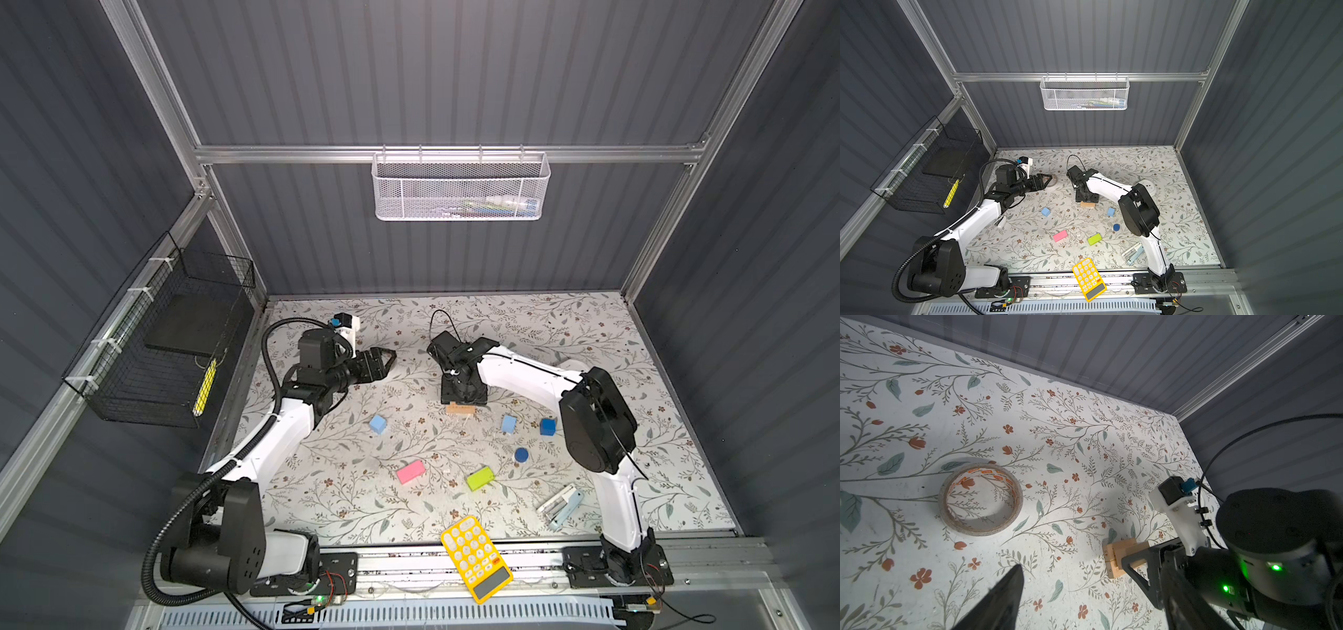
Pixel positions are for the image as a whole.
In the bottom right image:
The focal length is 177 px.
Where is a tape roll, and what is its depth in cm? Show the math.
Position in the image: (981, 530)
Opposite edges: (980, 463), (980, 536)
Size in pixels = 536 - 463 = 73 px
Actual size ≈ 8.7 cm
Distance from the camera = focal length * actual size / size in pixels = 177 * 8.7 / 73 = 21.1 cm
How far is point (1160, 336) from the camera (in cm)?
44.9
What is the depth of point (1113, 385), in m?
0.559
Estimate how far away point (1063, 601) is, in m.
0.246
